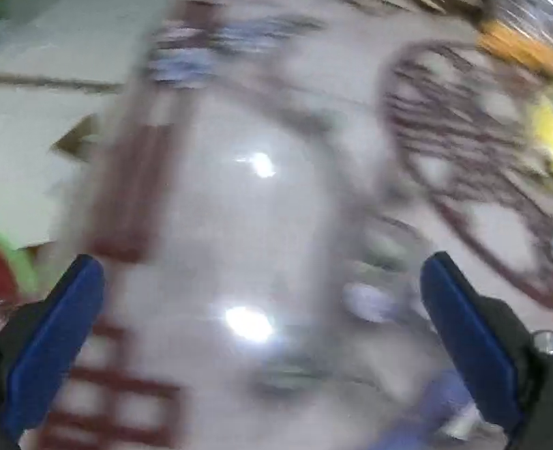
Point (428, 122) has a depth from the camera of 39.3 cm.
Straight-line distance, point (428, 122) to point (459, 125): 4.1 cm.
Point (116, 261) lies at roughly 25.1 cm from the camera.
Between point (163, 158) and point (459, 125), the one lying at greater depth is point (459, 125).
From the viewpoint of this photo, point (328, 406) is 22.4 cm away.
Of point (534, 154) and point (332, 347), the one nearer the lens is point (332, 347).
